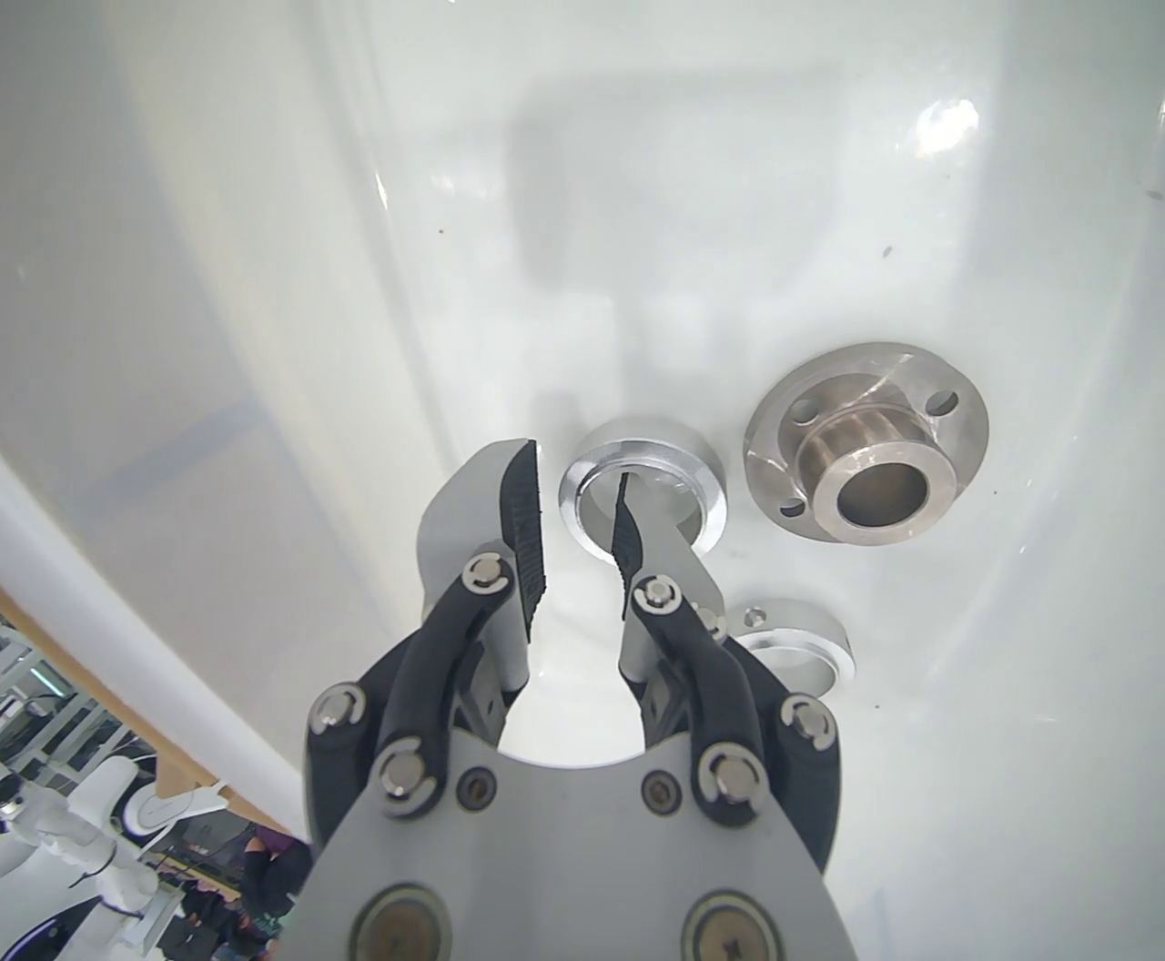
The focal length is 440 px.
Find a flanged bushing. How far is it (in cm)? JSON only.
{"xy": [865, 447], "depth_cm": 9.2}
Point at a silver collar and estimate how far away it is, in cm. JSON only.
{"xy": [819, 629], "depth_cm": 14.5}
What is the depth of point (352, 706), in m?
0.071
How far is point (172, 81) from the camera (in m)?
0.101
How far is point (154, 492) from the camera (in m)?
0.121
